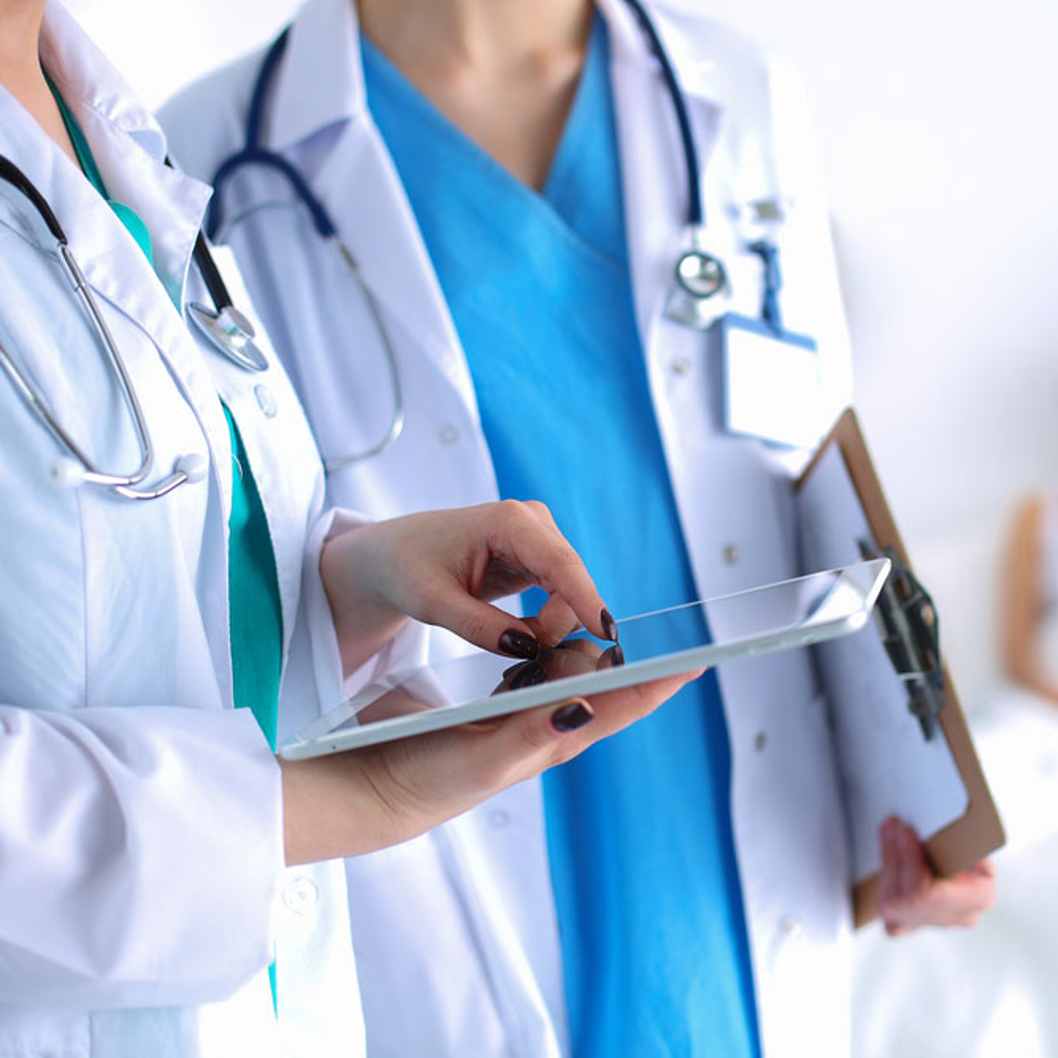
Can u tell how long the blank id badge @ (770, 383) is
I need it in metres. 0.081
How long is the white tablet computer @ (598, 659) at its longest point (metres)? 0.236
What's the z-distance of the paper on clipboard @ (877, 700) from the camera (metres)? 0.806
